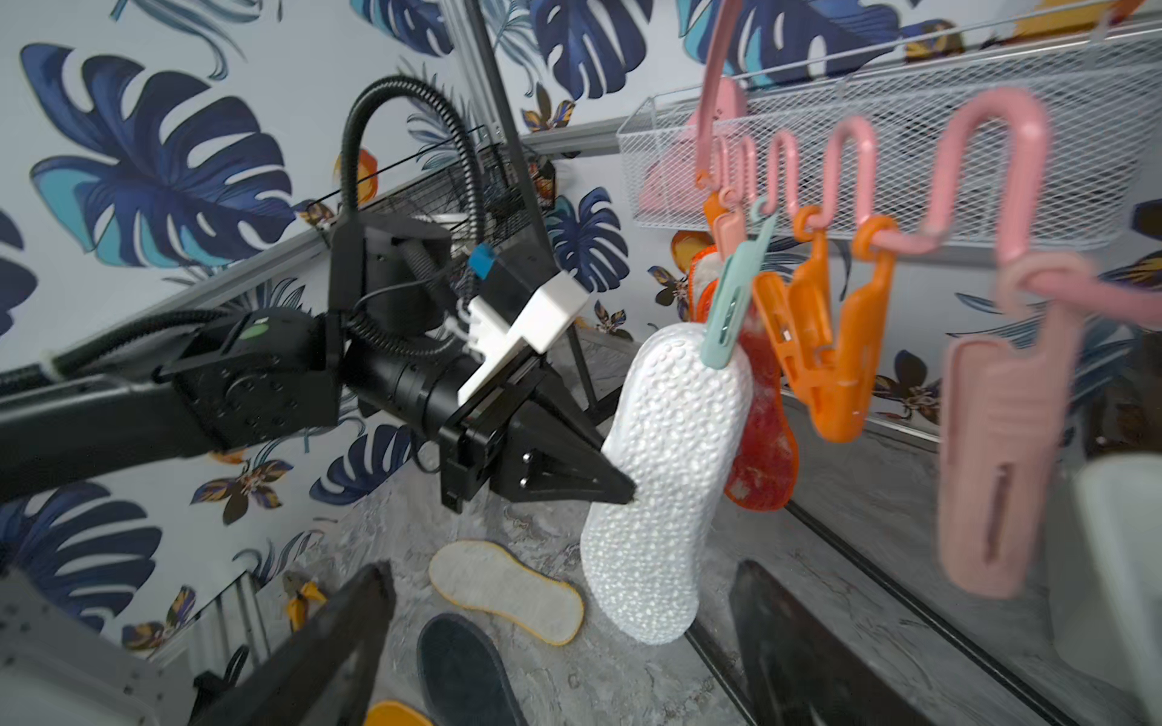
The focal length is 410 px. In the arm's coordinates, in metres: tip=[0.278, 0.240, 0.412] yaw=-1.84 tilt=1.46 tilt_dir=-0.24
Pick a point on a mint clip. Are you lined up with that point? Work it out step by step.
Mint clip: at (732, 301)
Where the gripper would land, going straight down: below the picture
Gap right in the picture ~ 0.077 m
Gap up in the picture ~ 0.119 m
Picture right, in the arm's axes = (cos(yaw), sin(yaw)) = (cos(-1.84), sin(-1.84)) = (-0.266, -0.964)
Picture up, in the arm's axes = (-sin(yaw), cos(yaw)) = (0.964, -0.266)
Move = gap right * picture right + gap up * picture up = 0.077 * (-0.266, -0.964) + 0.119 * (0.964, -0.266) = (0.094, -0.106) m
Goal = tip + move = (0.278, 0.240) + (0.094, -0.106) = (0.372, 0.134) m
Length of the move = sqrt(0.094**2 + (-0.106)**2) = 0.142 m
Lined up (within 0.02 m)? 0.142 >= 0.02, so no
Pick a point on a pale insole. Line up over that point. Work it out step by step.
Pale insole: at (666, 477)
Where the gripper would land, going straight down: below the picture
Gap right in the picture ~ 0.033 m
Gap up in the picture ~ 0.113 m
Picture right, in the arm's axes = (cos(yaw), sin(yaw)) = (cos(-1.84), sin(-1.84)) = (-0.266, -0.964)
Picture up, in the arm's axes = (-sin(yaw), cos(yaw)) = (0.964, -0.266)
Move = gap right * picture right + gap up * picture up = 0.033 * (-0.266, -0.964) + 0.113 * (0.964, -0.266) = (0.100, -0.062) m
Goal = tip + move = (0.278, 0.240) + (0.100, -0.062) = (0.378, 0.178) m
Length of the move = sqrt(0.100**2 + (-0.062)**2) = 0.118 m
Lined up already (within 0.02 m)? 0.118 >= 0.02, so no
